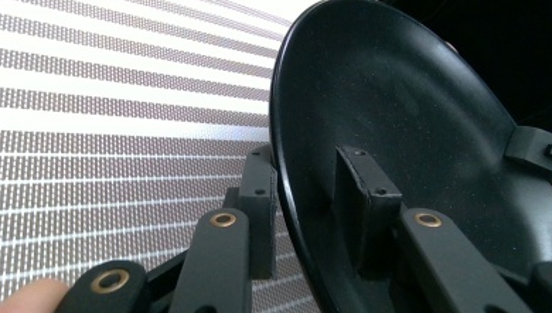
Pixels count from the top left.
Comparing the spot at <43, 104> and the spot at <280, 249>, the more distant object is the spot at <280, 249>.
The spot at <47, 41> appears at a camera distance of 16.2cm.
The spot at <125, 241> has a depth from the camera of 14.2cm.
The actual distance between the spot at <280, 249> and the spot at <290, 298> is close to 2.7cm.
